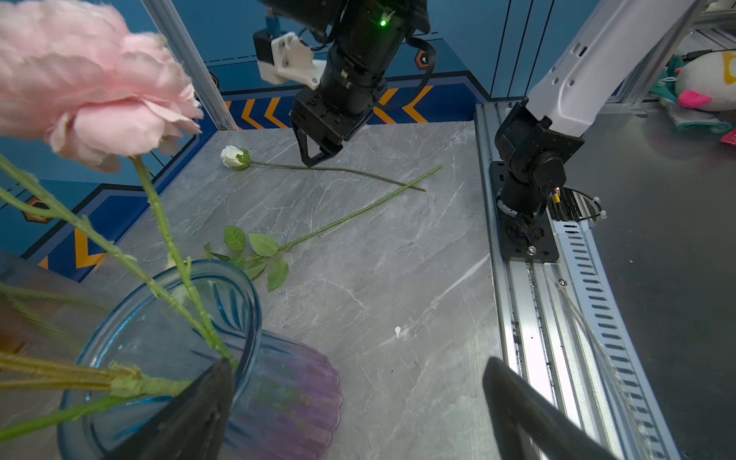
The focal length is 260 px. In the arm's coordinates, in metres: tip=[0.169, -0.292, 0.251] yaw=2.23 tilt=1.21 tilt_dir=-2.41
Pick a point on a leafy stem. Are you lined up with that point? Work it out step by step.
Leafy stem: pixel (263, 243)
Going straight down, the gripper lands at: (395, 439)
Offset right in the image ≈ -0.193 m
Offset up in the image ≈ 0.243 m
Image right, in the arm's axes = (cos(yaw), sin(yaw)) = (cos(2.23), sin(2.23)) = (-0.612, 0.790)
Image up, in the arm's axes = (-sin(yaw), cos(yaw)) = (-0.790, -0.612)
Move = offset right · image right + offset up · image up = -0.193 · (-0.612, 0.790) + 0.243 · (-0.790, -0.612) = (-0.074, -0.301) m
Target = tip + move = (0.169, -0.292) + (-0.074, -0.301) = (0.095, -0.593) m
Distance to move = √((-0.074)² + (-0.301)²) = 0.310 m
Lined up (within 0.02 m)? 0.310 ≥ 0.02, so no
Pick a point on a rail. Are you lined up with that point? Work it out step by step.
Rail: pixel (534, 338)
Going straight down, the gripper lands at: (395, 439)
Offset right in the image ≈ 0.175 m
Offset up in the image ≈ 0.085 m
Image right, in the arm's axes = (cos(yaw), sin(yaw)) = (cos(2.23), sin(2.23)) = (-0.612, 0.790)
Image up, in the arm's axes = (-sin(yaw), cos(yaw)) = (-0.790, -0.612)
Move = offset right · image right + offset up · image up = 0.175 · (-0.612, 0.790) + 0.085 · (-0.790, -0.612) = (-0.174, 0.086) m
Target = tip + move = (0.169, -0.292) + (-0.174, 0.086) = (-0.005, -0.206) m
Distance to move = √((-0.174)² + 0.086²) = 0.194 m
Lined up (within 0.02 m)? 0.194 ≥ 0.02, so no
